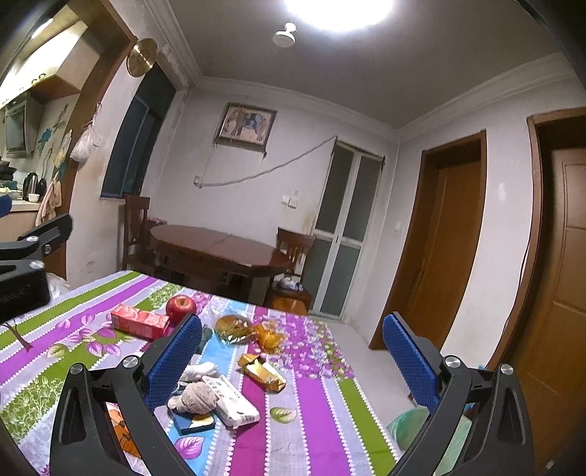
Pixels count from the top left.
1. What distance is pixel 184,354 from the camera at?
~0.09 m
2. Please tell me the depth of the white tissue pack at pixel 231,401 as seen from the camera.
~0.28 m
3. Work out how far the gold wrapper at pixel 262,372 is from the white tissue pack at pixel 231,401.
~0.10 m
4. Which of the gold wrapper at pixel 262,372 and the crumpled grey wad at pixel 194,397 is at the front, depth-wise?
The crumpled grey wad
